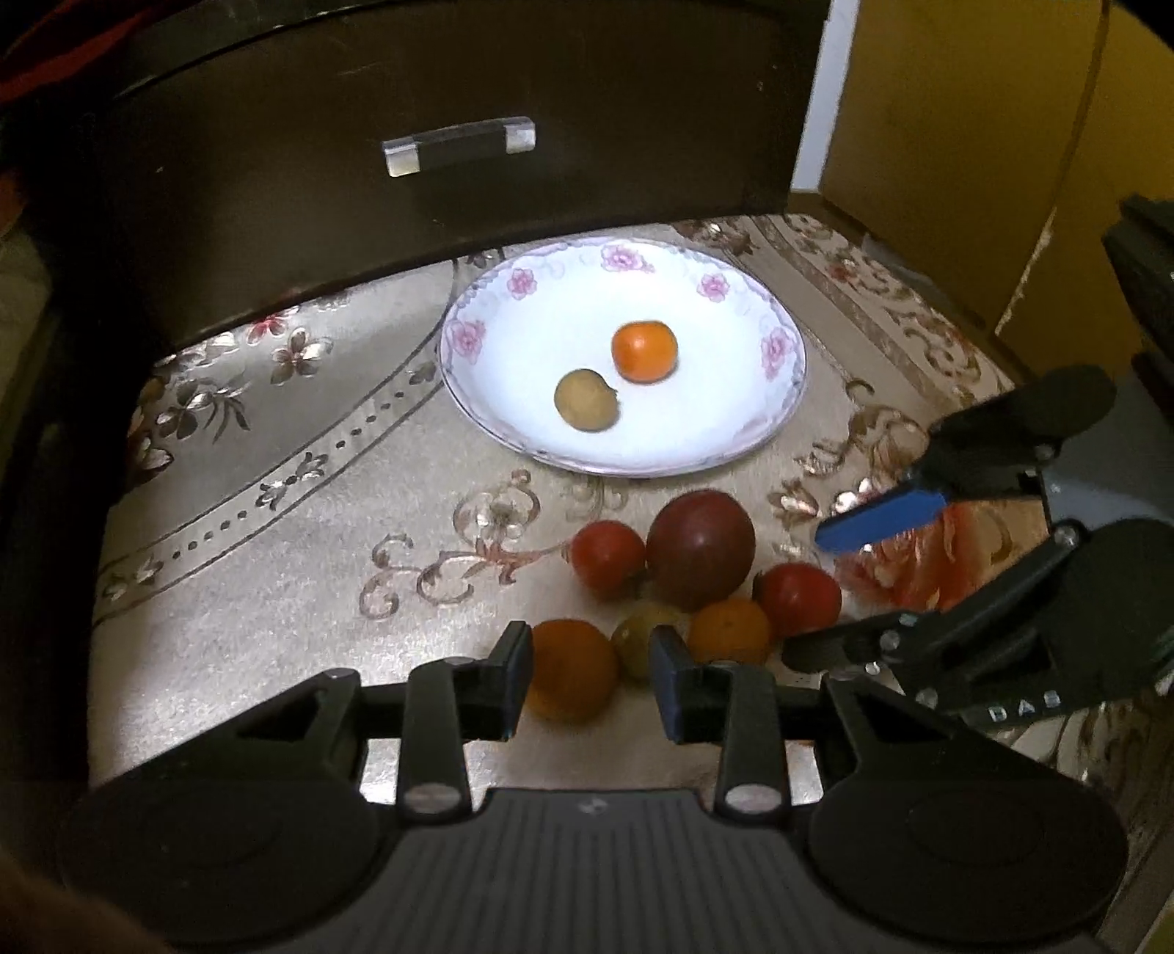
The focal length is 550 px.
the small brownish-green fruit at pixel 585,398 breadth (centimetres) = 3.1
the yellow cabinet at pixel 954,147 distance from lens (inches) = 20.8
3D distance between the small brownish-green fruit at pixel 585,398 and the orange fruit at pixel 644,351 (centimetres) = 4.4
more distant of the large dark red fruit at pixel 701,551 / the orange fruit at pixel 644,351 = orange fruit
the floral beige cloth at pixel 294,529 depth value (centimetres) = 22.2
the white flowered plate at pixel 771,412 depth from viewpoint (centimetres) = 23.0
